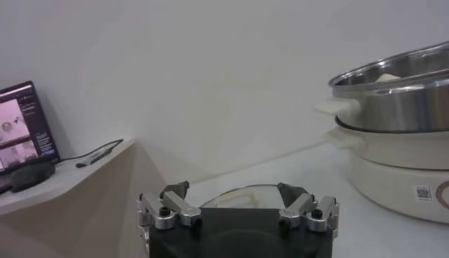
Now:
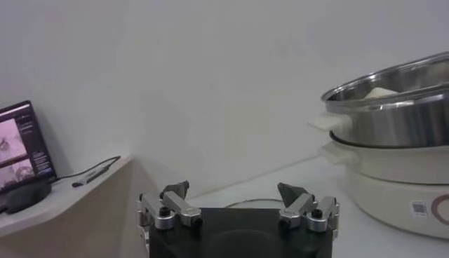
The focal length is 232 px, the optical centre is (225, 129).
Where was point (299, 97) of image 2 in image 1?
[304, 84]
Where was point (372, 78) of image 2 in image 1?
[382, 64]
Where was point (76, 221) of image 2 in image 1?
[79, 202]
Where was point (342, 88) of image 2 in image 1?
[349, 74]
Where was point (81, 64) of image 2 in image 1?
[83, 45]
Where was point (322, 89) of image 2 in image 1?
[327, 76]
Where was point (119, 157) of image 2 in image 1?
[122, 140]
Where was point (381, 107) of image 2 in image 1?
[390, 91]
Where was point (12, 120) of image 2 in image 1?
[15, 100]
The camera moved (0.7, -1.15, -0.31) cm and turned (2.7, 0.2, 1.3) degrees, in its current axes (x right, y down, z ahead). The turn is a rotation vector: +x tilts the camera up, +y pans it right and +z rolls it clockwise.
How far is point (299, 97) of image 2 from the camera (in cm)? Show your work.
In image 1: (304, 84)
Lens distortion: small
With the camera's turn undone = (304, 84) rotated by (-2.7, -0.2, -1.3) degrees = (302, 94)
Parallax in x = 302 - 299 = 3 px, too small to triangulate
Estimated depth ≈ 71.0 cm
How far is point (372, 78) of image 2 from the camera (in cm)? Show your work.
In image 1: (382, 64)
Lens distortion: small
With the camera's turn undone = (382, 64) rotated by (-2.7, -0.2, -1.3) degrees = (378, 72)
Parallax in x = 378 - 372 = 6 px, too small to triangulate
Estimated depth ≈ 49.1 cm
